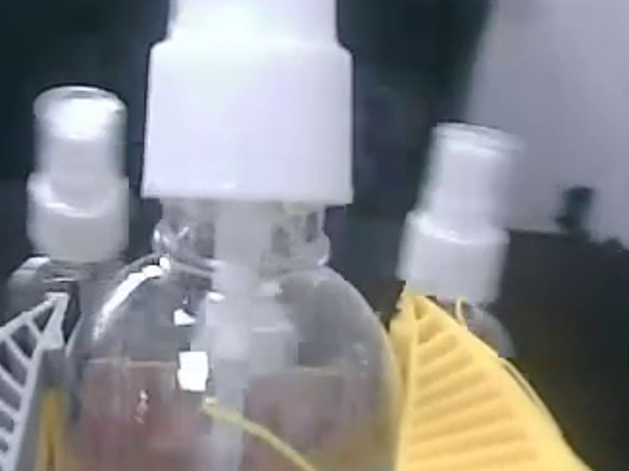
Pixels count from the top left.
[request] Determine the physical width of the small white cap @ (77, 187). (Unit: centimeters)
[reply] 2.3 cm
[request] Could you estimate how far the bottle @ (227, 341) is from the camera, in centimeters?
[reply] 10.3 cm
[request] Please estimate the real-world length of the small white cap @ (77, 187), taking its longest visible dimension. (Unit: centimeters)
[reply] 4.7 cm
